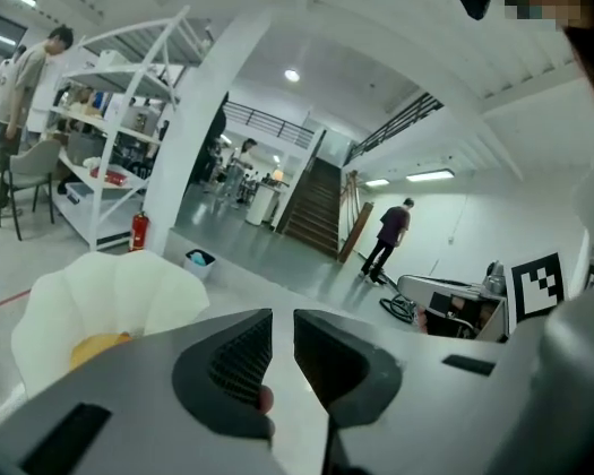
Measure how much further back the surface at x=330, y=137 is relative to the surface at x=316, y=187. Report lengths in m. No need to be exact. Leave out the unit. 1.6
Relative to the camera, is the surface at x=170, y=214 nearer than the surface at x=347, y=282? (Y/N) Y.
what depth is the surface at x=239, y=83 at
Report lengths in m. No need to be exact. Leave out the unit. 5.6
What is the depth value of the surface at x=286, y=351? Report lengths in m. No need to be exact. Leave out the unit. 1.2
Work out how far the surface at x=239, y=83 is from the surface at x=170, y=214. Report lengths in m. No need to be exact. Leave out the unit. 8.0
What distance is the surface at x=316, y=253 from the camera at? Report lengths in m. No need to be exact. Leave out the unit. 3.1
